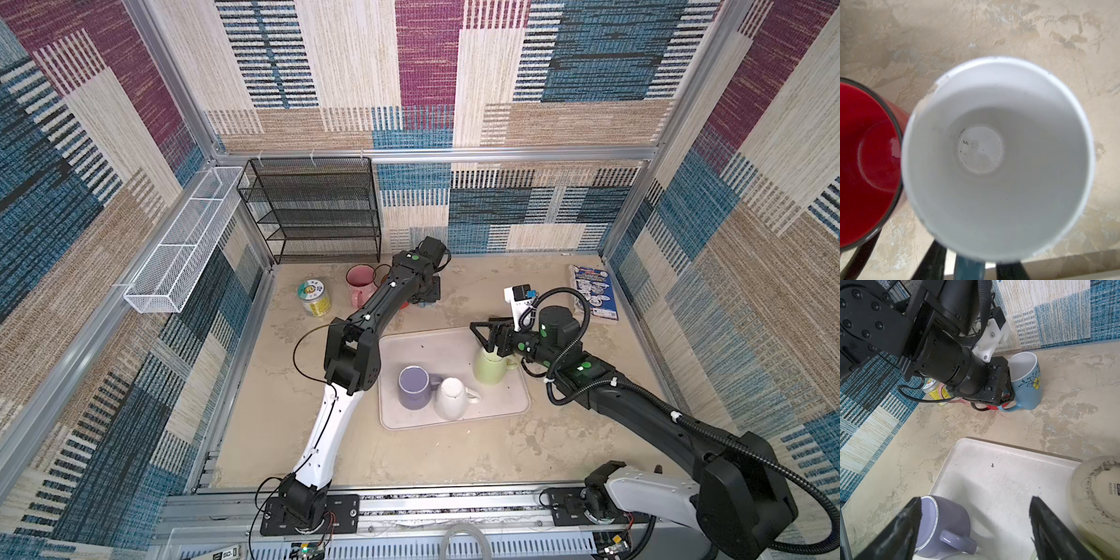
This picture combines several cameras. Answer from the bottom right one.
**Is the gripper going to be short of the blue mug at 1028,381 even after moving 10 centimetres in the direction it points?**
Yep.

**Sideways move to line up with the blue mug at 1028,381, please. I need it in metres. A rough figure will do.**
Roughly 0.10 metres to the right for the blue mug at 1028,381.

